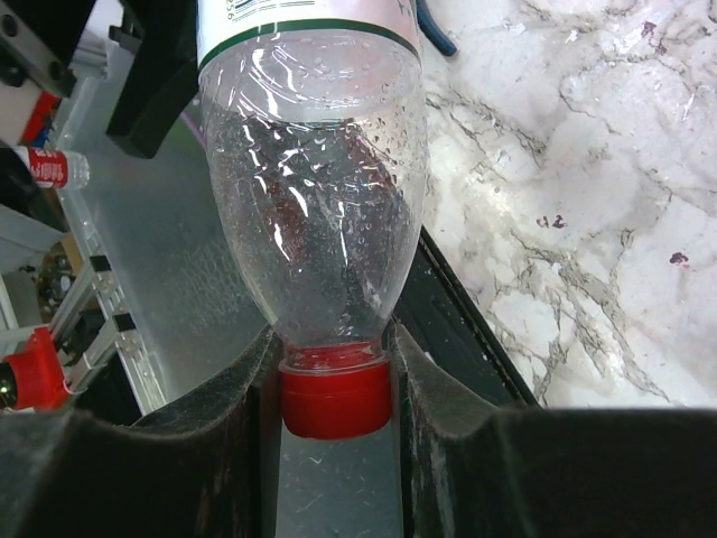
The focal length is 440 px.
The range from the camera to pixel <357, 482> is 46.9 centimetres.
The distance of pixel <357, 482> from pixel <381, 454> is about 5.2 centimetres.
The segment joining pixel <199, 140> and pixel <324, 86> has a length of 51.6 centimetres.
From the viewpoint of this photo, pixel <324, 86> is 11.2 centimetres away.
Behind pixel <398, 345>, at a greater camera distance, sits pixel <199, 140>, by 45.2 centimetres.
